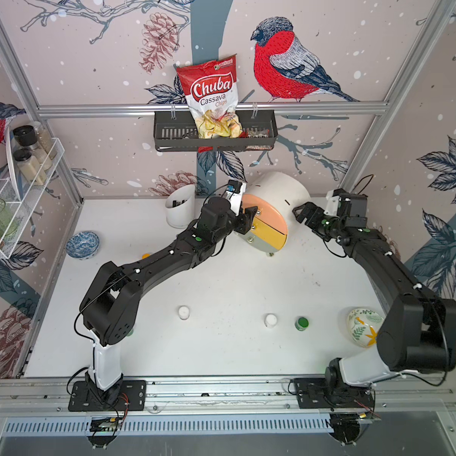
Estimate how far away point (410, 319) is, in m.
0.44
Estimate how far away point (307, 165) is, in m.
1.18
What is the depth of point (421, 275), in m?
0.84
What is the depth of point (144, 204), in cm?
123.7
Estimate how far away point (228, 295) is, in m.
0.93
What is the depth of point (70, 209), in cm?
123.4
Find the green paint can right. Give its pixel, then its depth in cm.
(302, 324), 83.9 cm
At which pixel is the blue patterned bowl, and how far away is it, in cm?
(83, 245), 104.8 cm
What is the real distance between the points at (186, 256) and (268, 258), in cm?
52.1
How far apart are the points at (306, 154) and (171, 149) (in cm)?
58.8
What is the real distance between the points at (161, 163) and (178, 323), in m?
0.63
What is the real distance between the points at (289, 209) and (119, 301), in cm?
61.2
